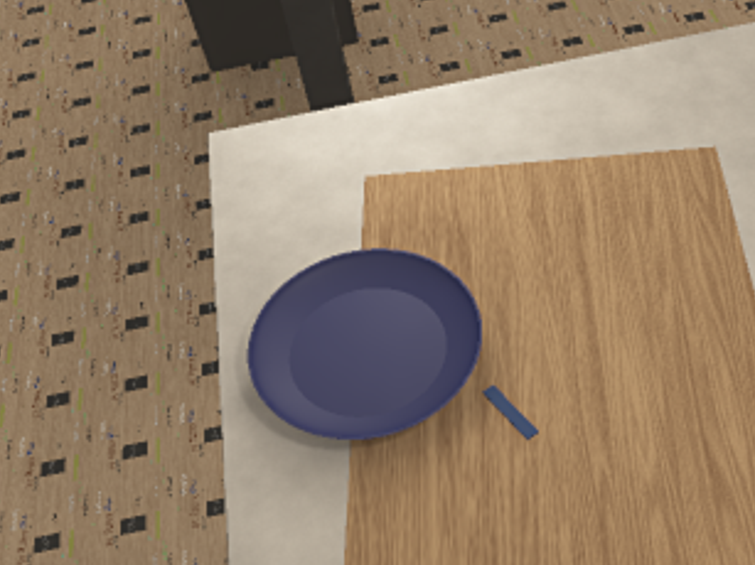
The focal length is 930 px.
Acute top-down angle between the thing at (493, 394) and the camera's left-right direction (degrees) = 56
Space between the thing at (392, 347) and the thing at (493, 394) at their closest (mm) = 23
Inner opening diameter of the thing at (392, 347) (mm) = 234
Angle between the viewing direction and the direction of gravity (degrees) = 41
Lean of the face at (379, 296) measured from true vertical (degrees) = 87
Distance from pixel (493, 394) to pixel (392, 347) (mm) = 119
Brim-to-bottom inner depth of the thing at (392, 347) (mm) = 21
